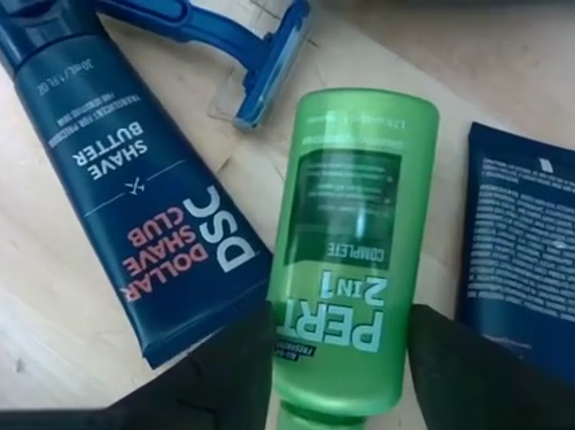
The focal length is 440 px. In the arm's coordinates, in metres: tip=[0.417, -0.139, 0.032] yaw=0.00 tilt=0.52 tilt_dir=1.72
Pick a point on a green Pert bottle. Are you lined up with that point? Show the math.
Green Pert bottle: at (345, 255)
Going straight down, the gripper lands at: (341, 321)
Gap right in the picture ≈ 0.000 m
Gap up in the picture ≈ 0.015 m
Picture right, in the arm's axes = (cos(yaw), sin(yaw)) = (cos(0.00), sin(0.00)) = (1.000, 0.000)
Picture up, in the arm's axes = (-sin(yaw), cos(yaw)) = (0.000, 1.000)
Move = gap right * picture right + gap up * picture up = 0.000 * (1.000, 0.000) + 0.015 * (0.000, 1.000) = (0.000, 0.015) m
New position = tip + move = (0.417, -0.139) + (0.000, 0.015) = (0.417, -0.124) m
Distance to move = sqrt(0.000^2 + 0.015^2) = 0.015 m
Lined up (within 0.02 m)? 0.015 < 0.02, so yes
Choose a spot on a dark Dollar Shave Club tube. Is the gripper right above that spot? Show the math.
Dark Dollar Shave Club tube: at (123, 174)
Going straight down, the gripper lands at: (341, 321)
Gap right in the picture ≈ -0.054 m
Gap up in the picture ≈ 0.036 m
Picture right, in the arm's axes = (cos(yaw), sin(yaw)) = (cos(0.00), sin(0.00)) = (1.000, 0.000)
Picture up, in the arm's axes = (-sin(yaw), cos(yaw)) = (0.000, 1.000)
Move = gap right * picture right + gap up * picture up = -0.054 * (1.000, 0.000) + 0.036 * (0.000, 1.000) = (-0.054, 0.036) m
New position = tip + move = (0.417, -0.139) + (-0.054, 0.036) = (0.363, -0.103) m
Distance to move = sqrt((-0.054)^2 + 0.036^2) = 0.065 m
Lined up (within 0.02 m)? 0.065 >= 0.02, so no
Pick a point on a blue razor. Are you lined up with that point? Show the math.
Blue razor: at (258, 47)
Going straight down, the gripper lands at: (341, 321)
Gap right in the picture ≈ -0.022 m
Gap up in the picture ≈ 0.075 m
Picture right, in the arm's axes = (cos(yaw), sin(yaw)) = (cos(0.00), sin(0.00)) = (1.000, 0.000)
Picture up, in the arm's axes = (-sin(yaw), cos(yaw)) = (0.000, 1.000)
Move = gap right * picture right + gap up * picture up = -0.022 * (1.000, 0.000) + 0.075 * (0.000, 1.000) = (-0.022, 0.075) m
New position = tip + move = (0.417, -0.139) + (-0.022, 0.075) = (0.395, -0.064) m
Distance to move = sqrt((-0.022)^2 + 0.075^2) = 0.078 m
Lined up (within 0.02 m)? 0.078 >= 0.02, so no
